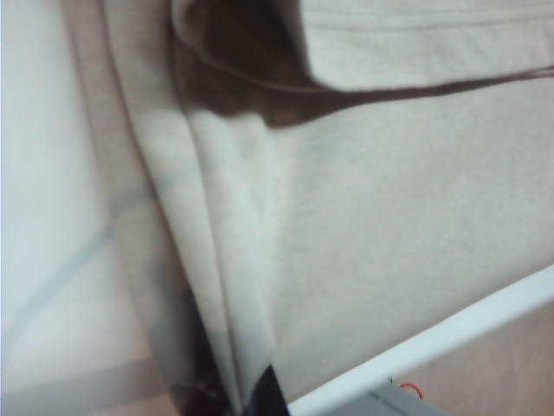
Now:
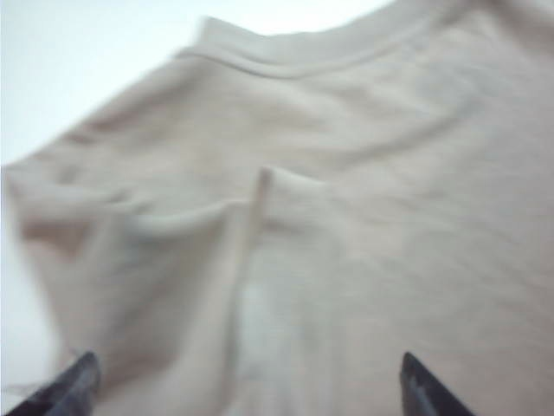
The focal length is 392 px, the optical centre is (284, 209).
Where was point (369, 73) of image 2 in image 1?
out of view
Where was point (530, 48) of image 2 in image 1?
out of view
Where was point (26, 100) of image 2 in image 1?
out of view
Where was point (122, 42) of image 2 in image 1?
out of view
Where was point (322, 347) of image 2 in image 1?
out of view
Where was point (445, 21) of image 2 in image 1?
out of view
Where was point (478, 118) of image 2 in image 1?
out of view
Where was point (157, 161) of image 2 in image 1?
out of view
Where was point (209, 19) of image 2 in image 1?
out of view
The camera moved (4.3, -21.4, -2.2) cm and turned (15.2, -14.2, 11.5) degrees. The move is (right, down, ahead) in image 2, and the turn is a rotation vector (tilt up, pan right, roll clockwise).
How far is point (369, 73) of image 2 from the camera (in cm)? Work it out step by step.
Same point in image 1: out of view, so can't triangulate
Depth by eye ≈ 21.6 cm
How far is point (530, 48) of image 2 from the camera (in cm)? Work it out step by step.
Same point in image 1: out of view, so can't triangulate
Depth by eye ≈ 23.8 cm
